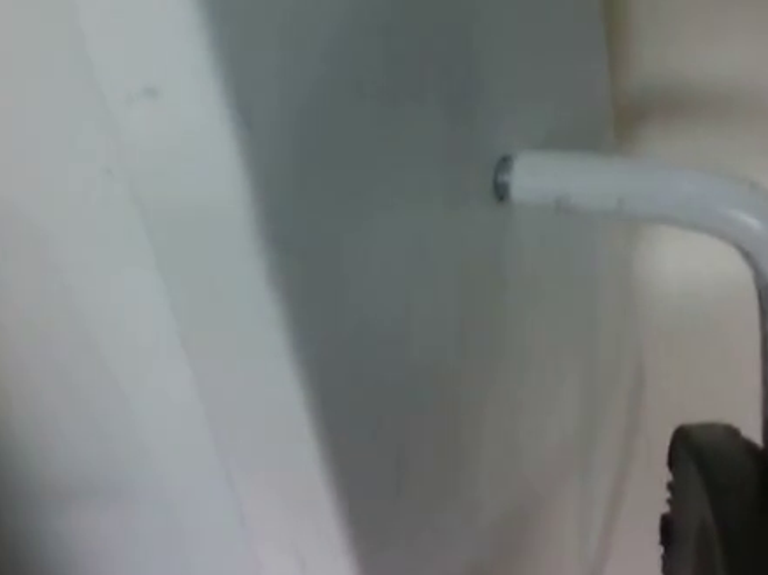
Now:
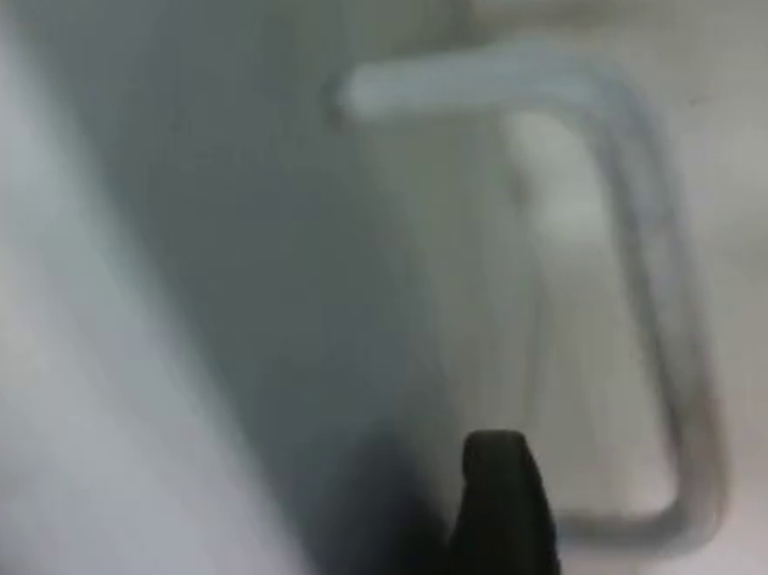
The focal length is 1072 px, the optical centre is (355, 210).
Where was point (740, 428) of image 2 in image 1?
out of view
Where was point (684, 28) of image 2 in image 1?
out of view
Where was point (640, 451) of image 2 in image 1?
hidden
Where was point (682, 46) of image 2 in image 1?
out of view
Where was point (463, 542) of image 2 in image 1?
on the gripper
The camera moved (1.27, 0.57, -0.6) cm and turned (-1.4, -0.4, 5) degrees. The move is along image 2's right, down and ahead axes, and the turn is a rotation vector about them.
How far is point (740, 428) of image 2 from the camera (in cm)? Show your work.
In image 1: out of view, so can't triangulate
Estimated depth: about 17.8 cm
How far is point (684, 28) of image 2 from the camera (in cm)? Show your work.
In image 1: out of view, so can't triangulate
Estimated depth: about 14.3 cm
